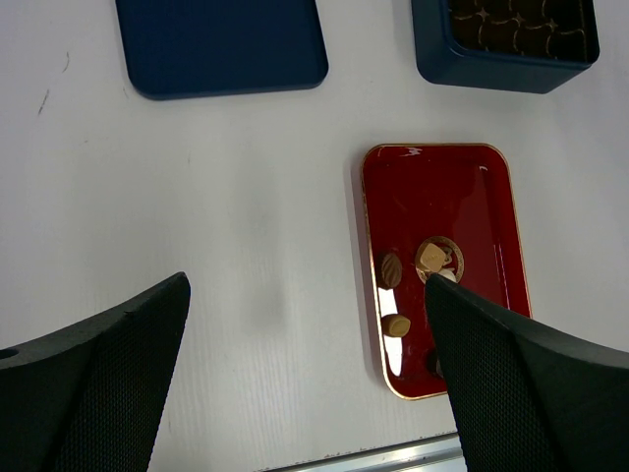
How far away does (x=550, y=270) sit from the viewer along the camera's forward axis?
1.382 ft

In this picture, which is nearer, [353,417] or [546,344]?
[546,344]

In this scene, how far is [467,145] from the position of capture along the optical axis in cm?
39.6

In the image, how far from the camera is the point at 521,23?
399 mm

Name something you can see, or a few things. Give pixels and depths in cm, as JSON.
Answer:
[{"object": "red tray", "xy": [442, 187], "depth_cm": 40.0}]

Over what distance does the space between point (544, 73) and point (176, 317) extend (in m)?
0.444

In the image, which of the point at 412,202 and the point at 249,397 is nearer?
the point at 249,397

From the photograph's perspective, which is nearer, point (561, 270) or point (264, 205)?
point (264, 205)

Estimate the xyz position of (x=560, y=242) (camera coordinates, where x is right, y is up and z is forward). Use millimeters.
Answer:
(275, -5, 429)

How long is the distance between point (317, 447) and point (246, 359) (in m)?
0.101

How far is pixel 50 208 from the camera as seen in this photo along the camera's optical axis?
312 millimetres

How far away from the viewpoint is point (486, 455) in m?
0.100

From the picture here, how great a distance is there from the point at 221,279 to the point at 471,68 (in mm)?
321

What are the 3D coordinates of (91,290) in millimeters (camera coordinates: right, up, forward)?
(-182, -43, 311)

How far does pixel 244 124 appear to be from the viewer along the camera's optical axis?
14.17 inches

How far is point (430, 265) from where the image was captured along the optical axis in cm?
37.3

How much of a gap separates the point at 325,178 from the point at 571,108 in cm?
32.5

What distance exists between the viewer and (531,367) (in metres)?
0.079
